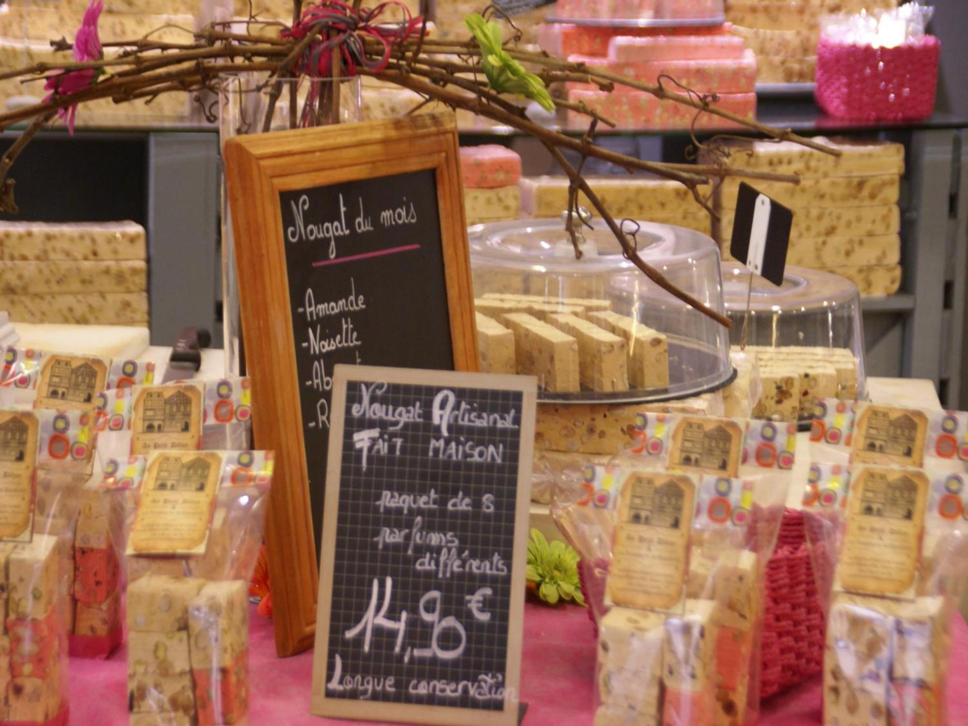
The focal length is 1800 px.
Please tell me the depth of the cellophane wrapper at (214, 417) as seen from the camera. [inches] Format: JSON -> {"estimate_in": 56.8}
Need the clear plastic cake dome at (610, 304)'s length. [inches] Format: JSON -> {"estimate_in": 11.2}
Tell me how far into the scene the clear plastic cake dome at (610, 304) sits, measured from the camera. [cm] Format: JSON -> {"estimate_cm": 182.2}
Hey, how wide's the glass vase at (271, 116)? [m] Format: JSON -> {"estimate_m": 0.120}
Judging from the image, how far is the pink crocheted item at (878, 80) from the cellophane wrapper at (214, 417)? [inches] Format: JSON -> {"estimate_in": 64.9}
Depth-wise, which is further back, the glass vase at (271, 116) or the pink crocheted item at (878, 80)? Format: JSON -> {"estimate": "pink crocheted item"}
